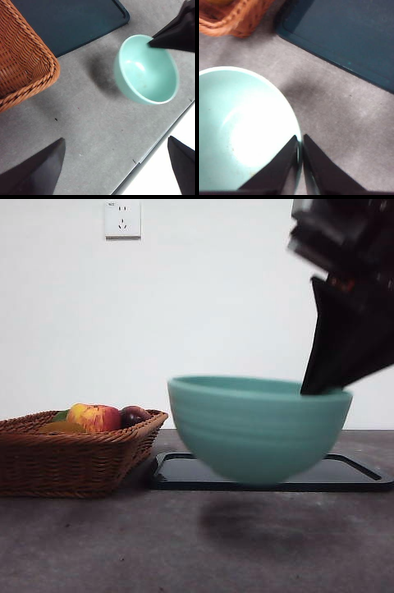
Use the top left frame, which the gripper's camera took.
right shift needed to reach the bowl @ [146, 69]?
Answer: Yes
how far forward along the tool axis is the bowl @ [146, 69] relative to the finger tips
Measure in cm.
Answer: Approx. 26.6 centimeters
